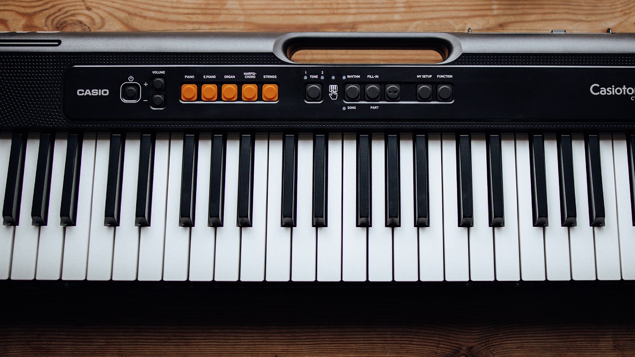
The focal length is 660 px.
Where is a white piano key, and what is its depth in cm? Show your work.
Pixel: (452, 215)
Edge pixels: (446, 133), (457, 280)
Span in pixels = sqrt((457 - 446)^2 + (280 - 133)^2) = 147 px
Physical span: about 13.5 cm
Distance = focal length * physical span / span in pixels = 660 * 13.5 / 147 = 60.6 cm
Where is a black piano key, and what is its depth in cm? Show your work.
Pixel: (422, 181)
Edge pixels: (421, 133), (422, 227)
Span in pixels = sqrt((422 - 421)^2 + (227 - 133)^2) = 94 px
Physical span: about 8.6 cm
Distance = focal length * physical span / span in pixels = 660 * 8.6 / 94 = 60.4 cm
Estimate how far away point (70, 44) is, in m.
0.631
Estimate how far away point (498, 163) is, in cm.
61.7
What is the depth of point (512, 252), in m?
0.606
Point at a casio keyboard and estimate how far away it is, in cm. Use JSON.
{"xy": [361, 162], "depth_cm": 61.5}
